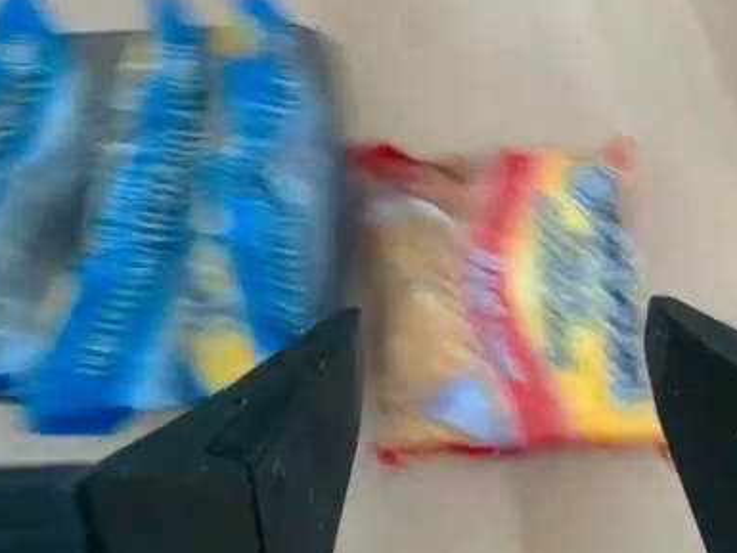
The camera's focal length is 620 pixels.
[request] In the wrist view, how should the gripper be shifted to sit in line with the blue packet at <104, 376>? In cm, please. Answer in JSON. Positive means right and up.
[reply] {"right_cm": -10.3, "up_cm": -4.1}
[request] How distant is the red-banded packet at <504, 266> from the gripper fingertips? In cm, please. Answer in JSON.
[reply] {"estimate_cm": 13.3}
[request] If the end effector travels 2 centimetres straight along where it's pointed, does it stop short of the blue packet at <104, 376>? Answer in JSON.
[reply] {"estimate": true}
